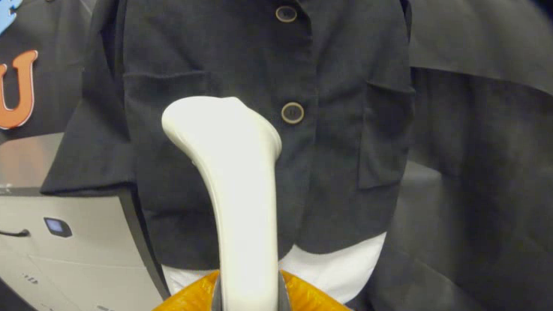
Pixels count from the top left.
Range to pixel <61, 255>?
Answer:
Approximately 22.9 centimetres.
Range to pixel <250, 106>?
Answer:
Approximately 22.3 centimetres.
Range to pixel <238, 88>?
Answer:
Approximately 21.6 centimetres.
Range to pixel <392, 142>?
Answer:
Approximately 29.2 centimetres.
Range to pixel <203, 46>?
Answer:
Approximately 19.6 centimetres.
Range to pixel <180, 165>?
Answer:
Approximately 21.1 centimetres.
